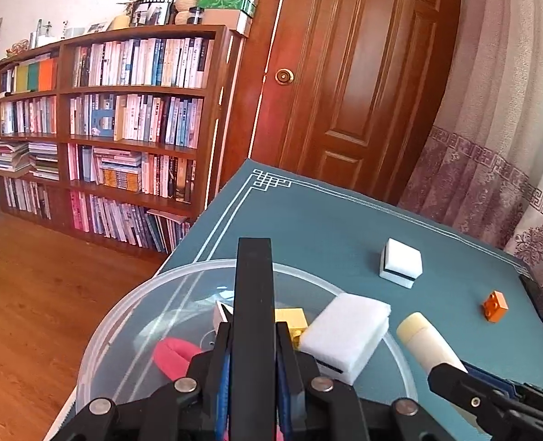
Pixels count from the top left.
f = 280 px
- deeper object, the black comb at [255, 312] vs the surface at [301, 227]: surface at [301, 227]
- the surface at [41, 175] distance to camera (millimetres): 1183
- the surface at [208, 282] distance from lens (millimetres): 222
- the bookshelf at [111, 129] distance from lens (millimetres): 1079
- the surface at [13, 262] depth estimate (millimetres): 1002
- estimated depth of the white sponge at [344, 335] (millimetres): 177
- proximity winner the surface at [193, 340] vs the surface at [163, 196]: surface at [193, 340]
